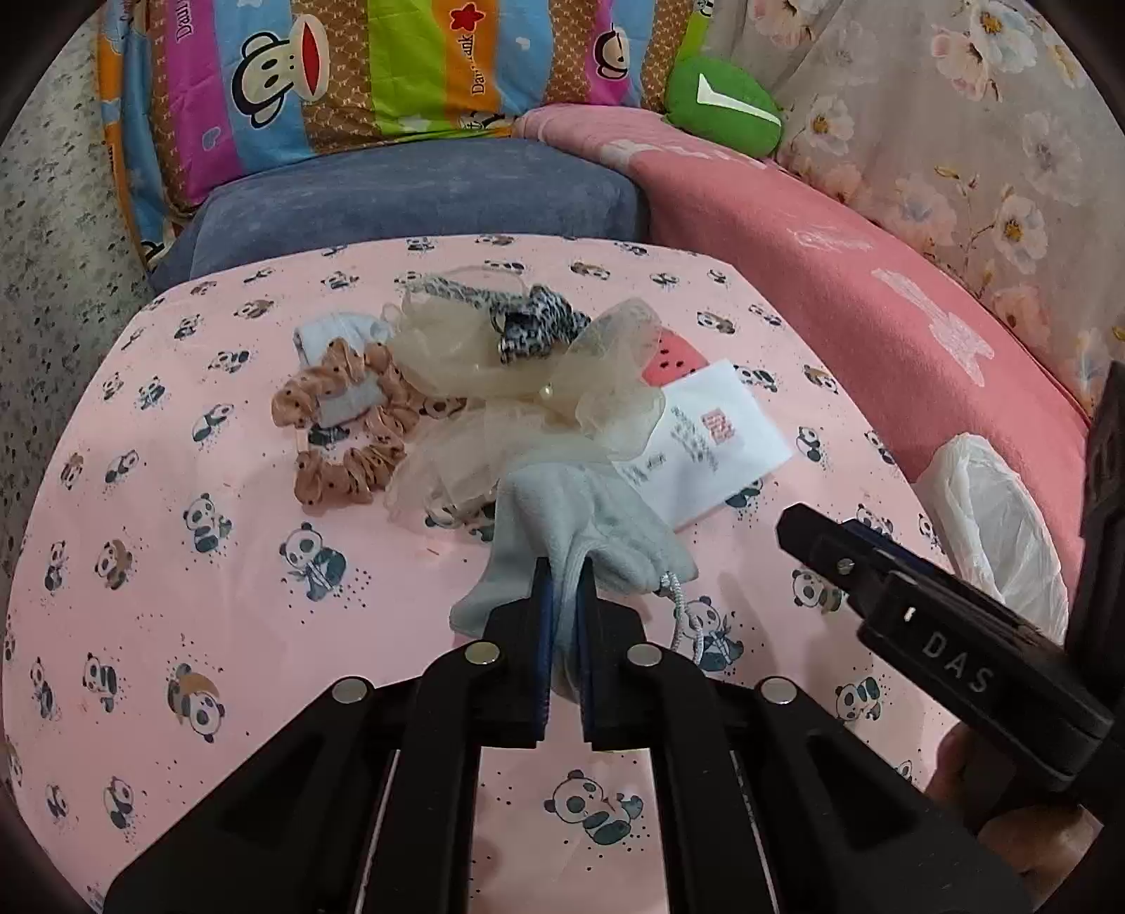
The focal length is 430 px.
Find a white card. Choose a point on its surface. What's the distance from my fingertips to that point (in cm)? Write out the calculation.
Where the fingertips would meet: pixel (563, 569), depth: about 13.1 cm
White card: pixel (712, 442), depth: about 19.9 cm
Forward = object depth - fingertip depth = 19.9 - 13.1 = 6.8 cm
Right of the fingertips: about 7.2 cm
Down from the fingertips: about -4.2 cm
Straight-line distance = sqrt(forward^2 + right^2 + down^2) = sqrt(6.8^2 + 7.2^2 + (-4.2)^2) = 10.8 cm
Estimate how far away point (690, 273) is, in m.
0.40
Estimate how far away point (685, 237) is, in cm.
60.8
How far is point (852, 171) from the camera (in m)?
0.77
